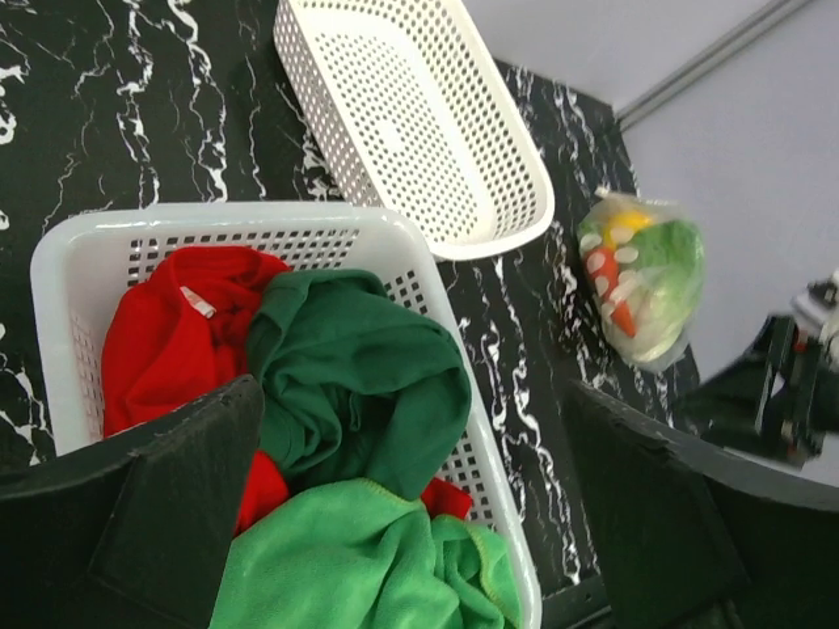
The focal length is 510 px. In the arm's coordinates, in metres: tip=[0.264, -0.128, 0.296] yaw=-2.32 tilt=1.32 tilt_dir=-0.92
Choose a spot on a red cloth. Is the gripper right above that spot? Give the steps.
Red cloth: at (443, 498)
Going straight down, the gripper lands at: (200, 474)
Gap right in the image ≈ 0.165 m
Gap up in the image ≈ -0.013 m
Image right, in the arm's axes = (cos(yaw), sin(yaw)) = (cos(-2.32), sin(-2.32)) = (-0.681, -0.732)
Image up, in the arm's axes = (-sin(yaw), cos(yaw)) = (0.732, -0.681)
Move = gap right · image right + gap up · image up = 0.165 · (-0.681, -0.732) + (-0.013) · (0.732, -0.681) = (-0.122, -0.112) m
Target = tip + move = (0.264, -0.128) + (-0.122, -0.112) = (0.142, -0.240) m
Length of the move = √((-0.122)² + (-0.112)²) = 0.166 m
Lined up (within 0.02 m)? 0.166 ≥ 0.02, so no
